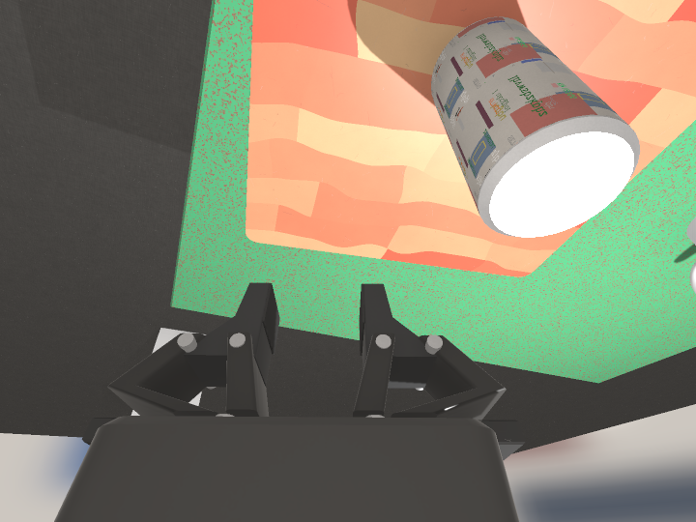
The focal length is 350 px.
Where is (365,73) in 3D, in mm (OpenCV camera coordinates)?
(12, -123, 228)

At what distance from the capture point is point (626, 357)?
0.617m

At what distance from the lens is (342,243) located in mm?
354

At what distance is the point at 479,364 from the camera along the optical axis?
7.954ft

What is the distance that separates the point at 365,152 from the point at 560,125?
0.525ft

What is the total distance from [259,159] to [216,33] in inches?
3.48

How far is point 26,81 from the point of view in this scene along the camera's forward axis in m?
0.876

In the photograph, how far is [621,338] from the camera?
557 millimetres

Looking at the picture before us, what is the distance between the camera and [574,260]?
39.3 centimetres

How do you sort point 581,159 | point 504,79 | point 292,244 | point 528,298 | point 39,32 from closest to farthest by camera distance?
1. point 581,159
2. point 504,79
3. point 292,244
4. point 528,298
5. point 39,32

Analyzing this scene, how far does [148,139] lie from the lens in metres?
1.012

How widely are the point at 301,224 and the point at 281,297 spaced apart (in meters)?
0.129

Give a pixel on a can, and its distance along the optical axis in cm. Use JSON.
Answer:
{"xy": [529, 131], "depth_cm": 13.7}

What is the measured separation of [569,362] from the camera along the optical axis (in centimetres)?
62.8

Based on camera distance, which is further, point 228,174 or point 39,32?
point 39,32

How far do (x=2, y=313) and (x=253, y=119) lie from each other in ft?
7.190

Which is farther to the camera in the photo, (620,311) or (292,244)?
(620,311)

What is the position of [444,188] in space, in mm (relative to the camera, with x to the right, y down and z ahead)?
(84, -64, 304)
